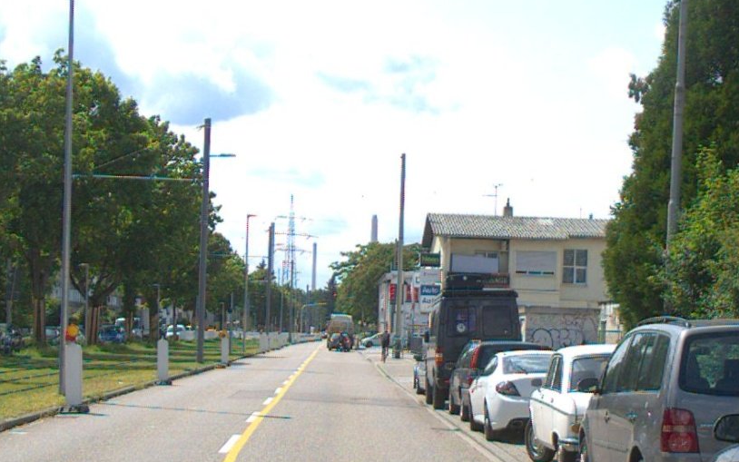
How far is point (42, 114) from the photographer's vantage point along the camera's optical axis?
5889 centimetres

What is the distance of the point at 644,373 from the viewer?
1149cm

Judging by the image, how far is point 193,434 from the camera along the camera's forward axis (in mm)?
21481

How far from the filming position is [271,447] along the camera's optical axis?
19288mm

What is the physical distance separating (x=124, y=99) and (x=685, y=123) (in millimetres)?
40862

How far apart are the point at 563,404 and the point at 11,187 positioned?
4581 cm

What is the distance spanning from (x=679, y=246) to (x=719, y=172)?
214 centimetres

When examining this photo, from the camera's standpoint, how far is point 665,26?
1685 inches

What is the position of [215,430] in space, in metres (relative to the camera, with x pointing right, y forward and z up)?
(-2.35, 22.31, -2.91)

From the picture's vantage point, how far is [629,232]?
4065 cm

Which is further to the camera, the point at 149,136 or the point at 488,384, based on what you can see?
the point at 149,136

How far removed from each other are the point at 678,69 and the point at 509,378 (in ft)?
63.3

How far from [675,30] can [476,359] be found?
61.1 ft

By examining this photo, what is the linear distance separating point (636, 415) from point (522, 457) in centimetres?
788

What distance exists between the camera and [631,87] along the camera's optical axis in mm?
43064

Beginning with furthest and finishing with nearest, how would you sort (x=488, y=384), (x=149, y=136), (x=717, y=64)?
(x=149, y=136), (x=717, y=64), (x=488, y=384)

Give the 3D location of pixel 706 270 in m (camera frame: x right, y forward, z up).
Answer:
(8.41, 36.39, -0.95)

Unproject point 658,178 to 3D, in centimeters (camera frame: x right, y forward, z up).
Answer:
(801, 4062, 138)

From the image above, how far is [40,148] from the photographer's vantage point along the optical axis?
57.5m

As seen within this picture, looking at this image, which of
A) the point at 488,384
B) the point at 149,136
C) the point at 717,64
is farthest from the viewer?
the point at 149,136

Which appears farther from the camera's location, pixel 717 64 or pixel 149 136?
pixel 149 136

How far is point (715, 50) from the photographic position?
40704mm
